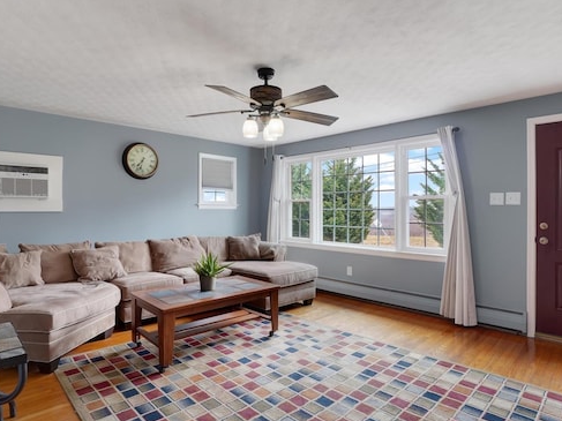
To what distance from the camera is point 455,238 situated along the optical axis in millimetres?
3803

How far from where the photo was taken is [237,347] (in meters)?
3.13

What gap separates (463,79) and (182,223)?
399 centimetres

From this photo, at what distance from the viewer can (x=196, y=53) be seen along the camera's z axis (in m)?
2.50

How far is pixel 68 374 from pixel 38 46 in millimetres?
2370

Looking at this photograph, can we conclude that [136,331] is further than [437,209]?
No

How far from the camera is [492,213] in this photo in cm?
367

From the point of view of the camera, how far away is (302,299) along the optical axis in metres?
4.39

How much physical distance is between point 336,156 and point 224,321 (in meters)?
3.03

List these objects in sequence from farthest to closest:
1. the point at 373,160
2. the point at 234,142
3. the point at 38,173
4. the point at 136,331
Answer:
the point at 234,142
the point at 373,160
the point at 38,173
the point at 136,331

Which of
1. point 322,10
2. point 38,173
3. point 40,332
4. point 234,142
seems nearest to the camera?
point 322,10

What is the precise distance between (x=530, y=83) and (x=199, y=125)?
3.60 meters

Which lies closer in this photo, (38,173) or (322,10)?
(322,10)

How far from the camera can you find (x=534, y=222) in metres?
3.40

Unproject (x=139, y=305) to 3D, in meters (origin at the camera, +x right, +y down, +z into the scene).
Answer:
(-1.27, 0.85, 3.09)

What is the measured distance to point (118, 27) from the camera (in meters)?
2.14

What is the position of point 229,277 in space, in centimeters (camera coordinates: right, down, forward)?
(-62, 80, 414)

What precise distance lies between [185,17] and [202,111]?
1962 millimetres

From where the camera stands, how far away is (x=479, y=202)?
148 inches

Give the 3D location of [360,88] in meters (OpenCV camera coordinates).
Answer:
(0.73, -1.13, 3.20)

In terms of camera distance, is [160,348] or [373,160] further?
[373,160]

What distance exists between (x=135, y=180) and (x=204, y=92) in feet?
6.47

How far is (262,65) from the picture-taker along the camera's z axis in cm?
269
